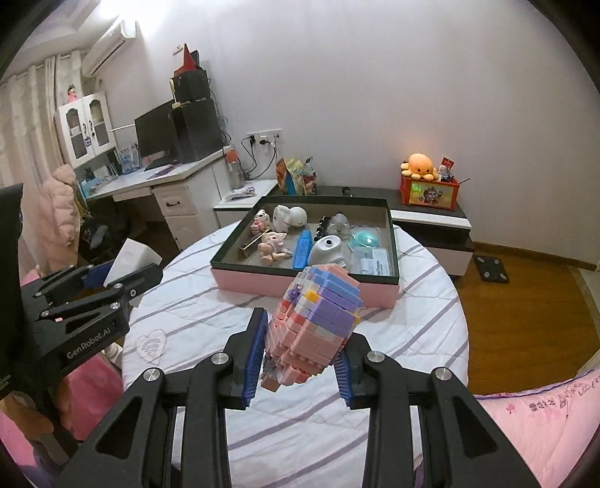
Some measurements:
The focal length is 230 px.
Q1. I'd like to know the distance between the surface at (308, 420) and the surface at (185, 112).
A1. Around 1426 millimeters

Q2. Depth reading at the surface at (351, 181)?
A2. Around 1378 millimeters

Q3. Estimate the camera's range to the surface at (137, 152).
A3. Around 1627 millimeters

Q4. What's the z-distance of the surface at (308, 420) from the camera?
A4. Around 201 millimeters

